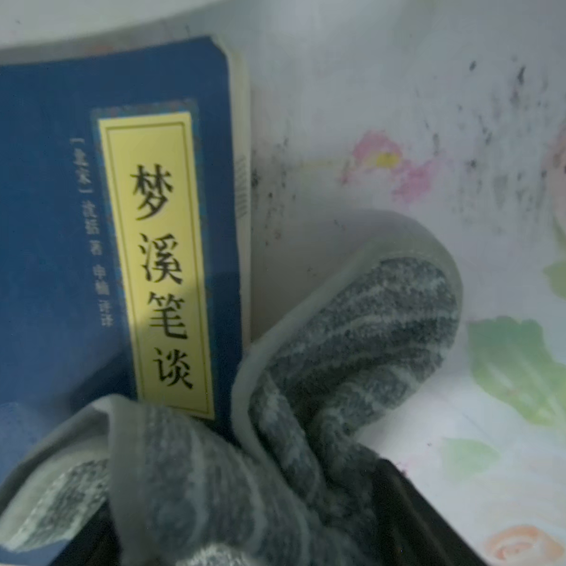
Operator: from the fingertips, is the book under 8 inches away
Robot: Yes
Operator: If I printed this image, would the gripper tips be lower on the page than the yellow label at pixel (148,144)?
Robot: Yes
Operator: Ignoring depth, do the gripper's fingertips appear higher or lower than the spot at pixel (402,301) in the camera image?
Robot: Lower
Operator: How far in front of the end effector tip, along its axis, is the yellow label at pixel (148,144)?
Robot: Approximately 1.4 inches
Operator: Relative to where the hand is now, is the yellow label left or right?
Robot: Left
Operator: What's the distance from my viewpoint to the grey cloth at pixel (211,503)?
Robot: Approximately 2.7 inches
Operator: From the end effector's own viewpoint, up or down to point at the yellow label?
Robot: Up
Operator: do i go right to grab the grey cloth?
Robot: No
